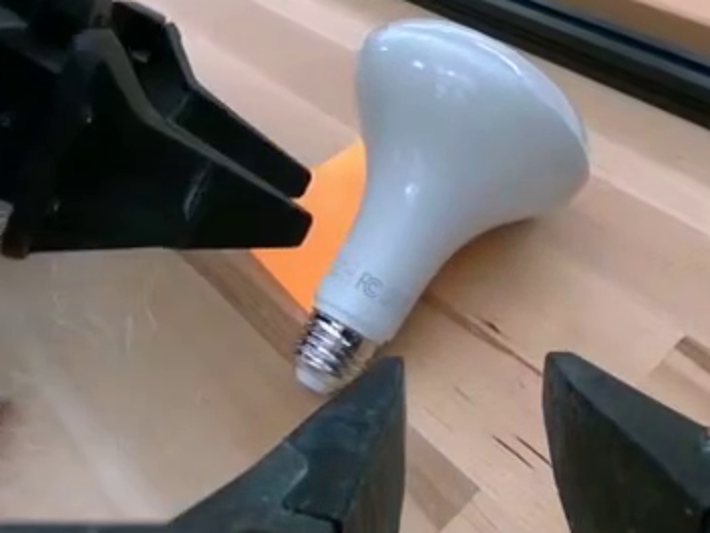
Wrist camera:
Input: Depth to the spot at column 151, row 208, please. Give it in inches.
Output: Looks like 7.4 in.
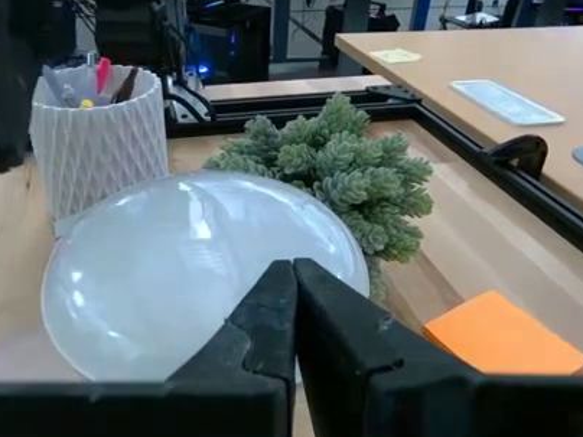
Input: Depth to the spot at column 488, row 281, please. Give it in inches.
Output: Looks like 15.5 in.
